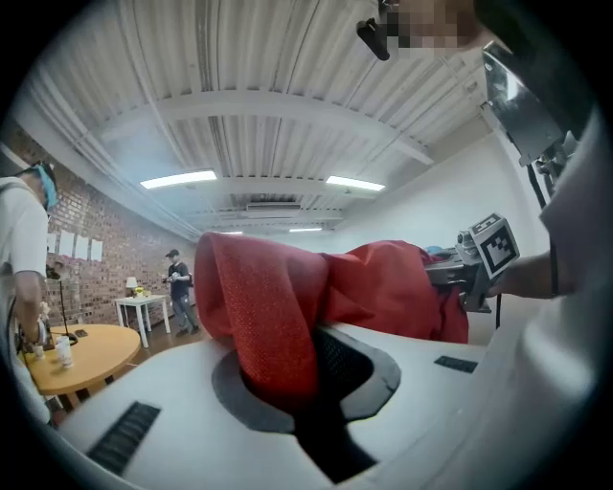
In camera coordinates, the spot at <343, 119> has a depth of one hundred thirty-eight centimetres.
From the camera's viewpoint, the closer of the spot at <420, 166> and the spot at <270, 119> is the spot at <270, 119>.
Looking at the spot at <379, 237> and the spot at <247, 180>, the camera sits closer to the spot at <247, 180>.
